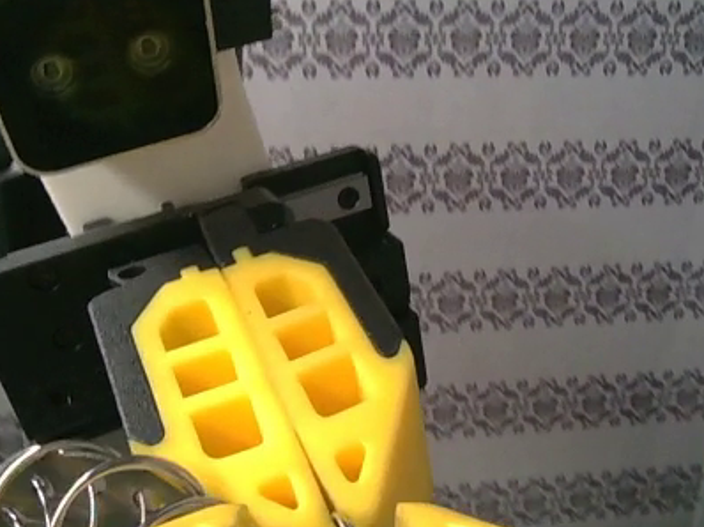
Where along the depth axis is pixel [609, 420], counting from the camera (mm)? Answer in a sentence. Relative to the camera, pixel [609, 420] sits at a depth of 835mm.
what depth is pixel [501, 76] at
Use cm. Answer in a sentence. Pixel [501, 76] has a depth from the camera of 68.6cm.
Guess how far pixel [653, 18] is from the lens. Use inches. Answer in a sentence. Pixel [653, 18] lies at roughly 27.3in from the camera.
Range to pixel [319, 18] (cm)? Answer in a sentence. Seen from the camera, pixel [319, 18] lies at a depth of 64.1cm.
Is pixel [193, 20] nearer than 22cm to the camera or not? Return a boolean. True
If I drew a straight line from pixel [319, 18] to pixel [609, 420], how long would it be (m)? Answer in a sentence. The estimated distance from pixel [609, 420] to pixel [319, 18] is 0.565m.
